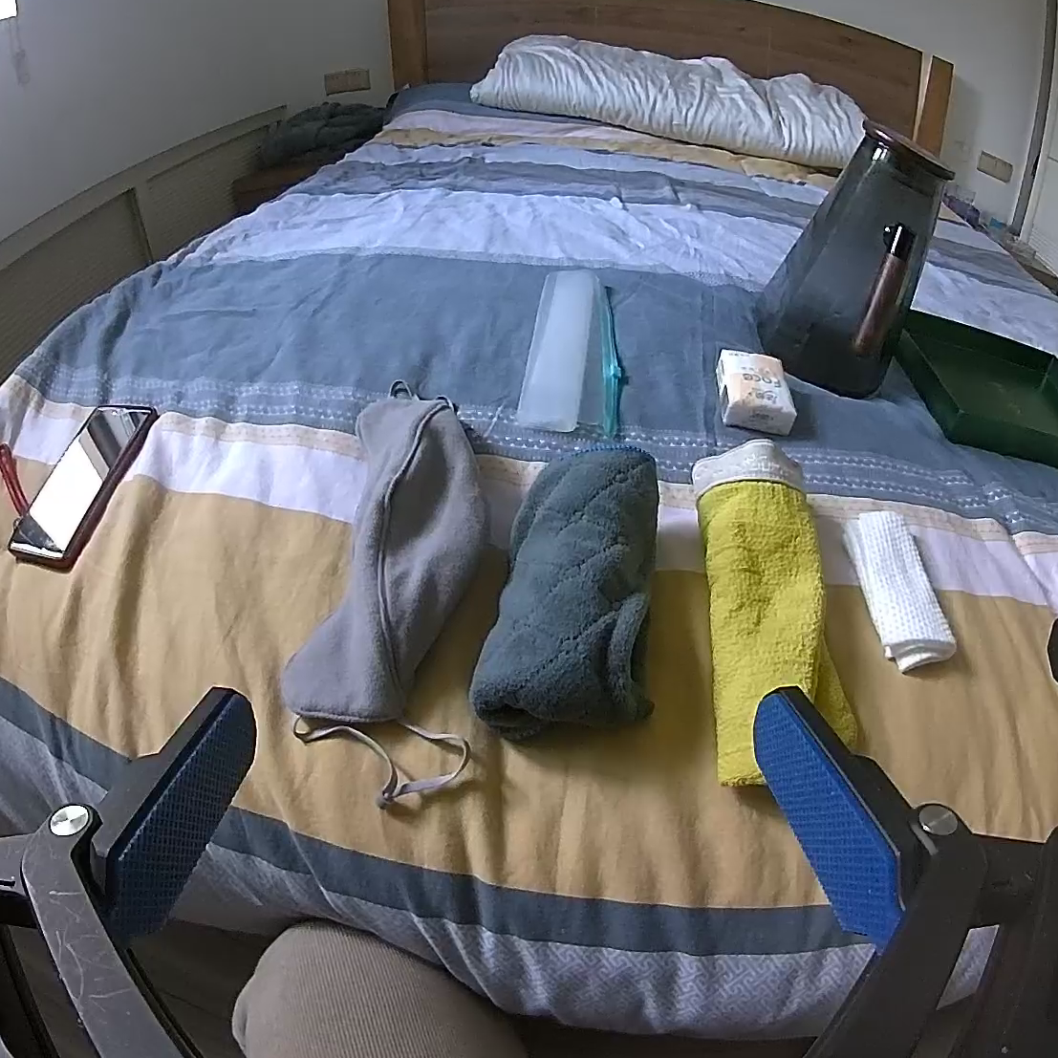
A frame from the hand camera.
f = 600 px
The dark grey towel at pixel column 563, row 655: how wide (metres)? roughly 0.070 m
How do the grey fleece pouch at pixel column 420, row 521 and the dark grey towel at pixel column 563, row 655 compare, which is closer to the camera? the dark grey towel
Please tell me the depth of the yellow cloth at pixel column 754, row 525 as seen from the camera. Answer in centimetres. roughly 30.0 cm
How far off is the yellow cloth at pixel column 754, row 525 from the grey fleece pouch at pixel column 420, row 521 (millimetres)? roughly 181 mm
